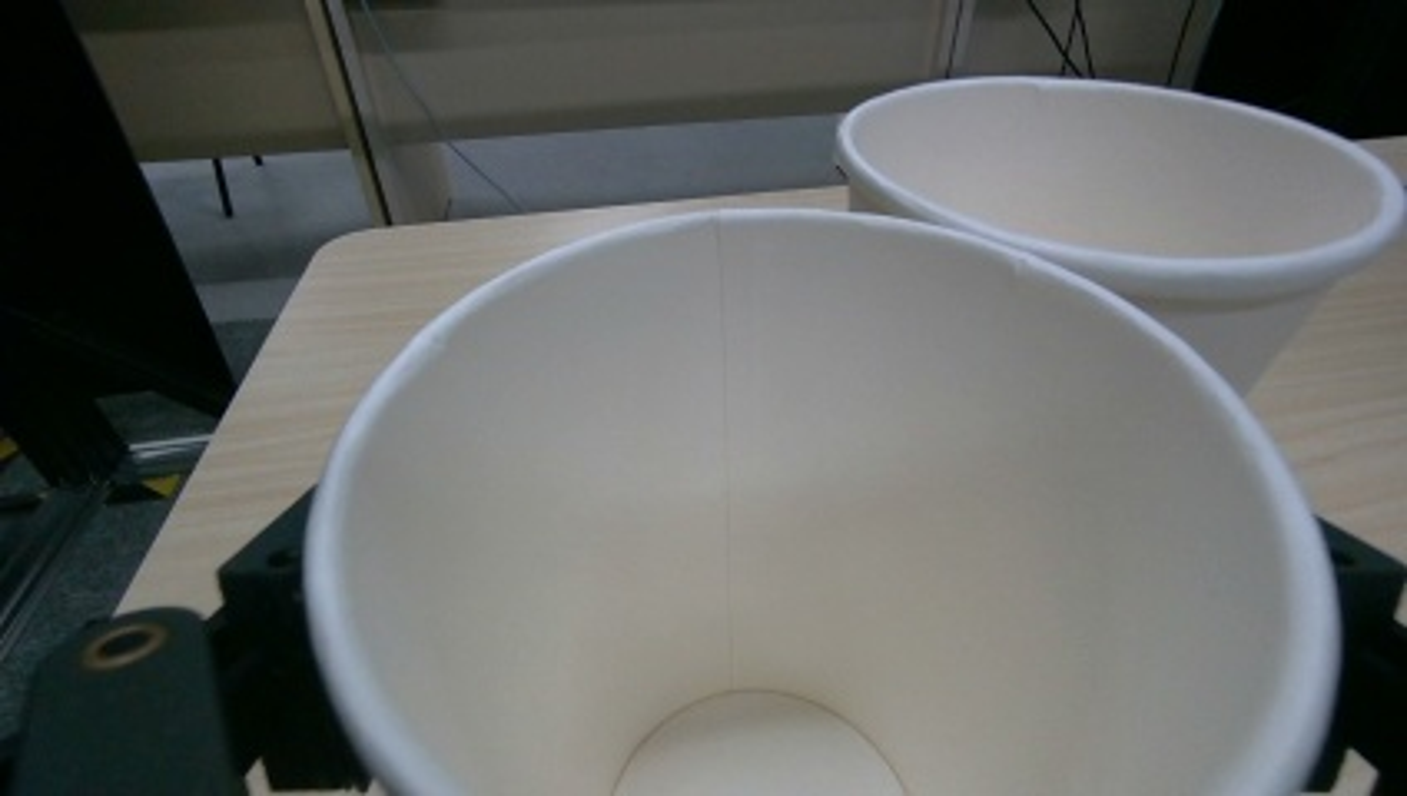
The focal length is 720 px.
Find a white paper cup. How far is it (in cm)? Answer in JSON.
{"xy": [1176, 190], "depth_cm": 14.8}
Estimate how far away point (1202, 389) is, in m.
0.07
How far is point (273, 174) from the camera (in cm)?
225.3
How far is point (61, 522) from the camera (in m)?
1.07
